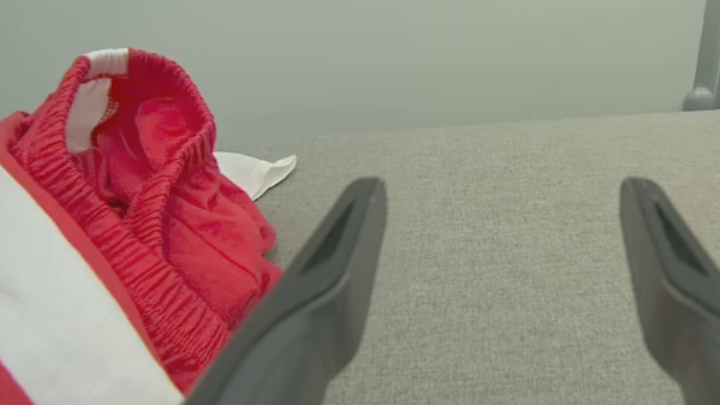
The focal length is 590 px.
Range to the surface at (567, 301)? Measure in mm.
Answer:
260 mm.
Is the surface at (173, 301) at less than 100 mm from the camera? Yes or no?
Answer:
No.
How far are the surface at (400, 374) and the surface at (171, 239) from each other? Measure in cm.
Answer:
Close to 10.4 cm.
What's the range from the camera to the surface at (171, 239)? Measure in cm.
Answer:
24.3 cm or so.
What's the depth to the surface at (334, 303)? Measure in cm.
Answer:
Around 8.3 cm.
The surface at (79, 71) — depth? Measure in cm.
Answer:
27.0 cm, roughly.
